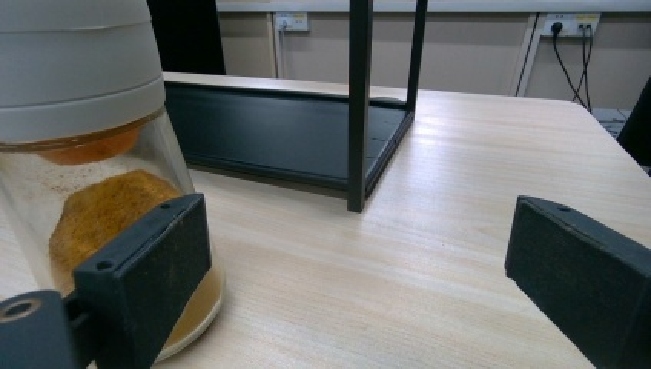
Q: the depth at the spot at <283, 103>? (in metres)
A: 0.413 metres
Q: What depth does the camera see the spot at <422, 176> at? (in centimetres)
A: 28.5 centimetres
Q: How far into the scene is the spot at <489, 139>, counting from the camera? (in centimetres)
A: 35.5 centimetres
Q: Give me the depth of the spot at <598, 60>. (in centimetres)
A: 126.3 centimetres
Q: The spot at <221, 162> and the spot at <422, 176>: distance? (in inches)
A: 6.7 inches
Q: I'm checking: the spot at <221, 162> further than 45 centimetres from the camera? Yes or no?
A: no
